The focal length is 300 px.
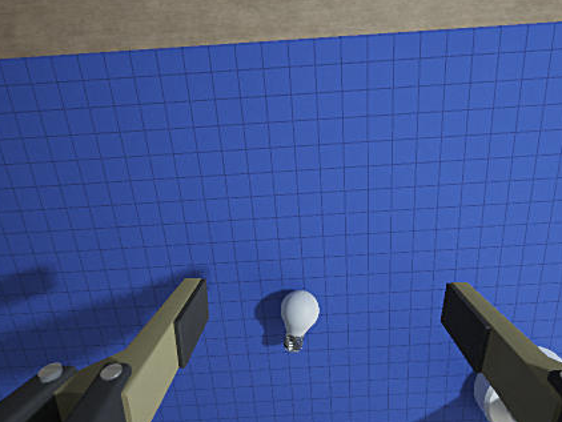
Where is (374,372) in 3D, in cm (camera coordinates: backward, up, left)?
(-28.9, -15.6, -9.3)

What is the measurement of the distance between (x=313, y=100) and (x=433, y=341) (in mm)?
244

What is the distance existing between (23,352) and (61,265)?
105mm

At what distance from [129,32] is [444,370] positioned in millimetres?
1061

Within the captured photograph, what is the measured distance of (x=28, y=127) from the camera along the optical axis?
0.245m

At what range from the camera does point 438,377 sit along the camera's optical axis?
28.7 centimetres

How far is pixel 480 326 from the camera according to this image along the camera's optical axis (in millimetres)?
95

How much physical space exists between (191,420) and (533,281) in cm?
35.5

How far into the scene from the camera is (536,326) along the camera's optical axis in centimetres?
26.5

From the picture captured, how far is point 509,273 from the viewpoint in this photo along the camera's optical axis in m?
0.252

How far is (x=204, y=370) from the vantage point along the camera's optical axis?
0.985 ft

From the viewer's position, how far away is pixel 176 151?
0.795 feet

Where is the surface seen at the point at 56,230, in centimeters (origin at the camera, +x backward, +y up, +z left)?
(-26.8, -1.6, 18.7)

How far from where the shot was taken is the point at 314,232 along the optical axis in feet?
0.832

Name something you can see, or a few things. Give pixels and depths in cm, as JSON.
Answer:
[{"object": "bulb", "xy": [297, 317], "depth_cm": 24.1}]
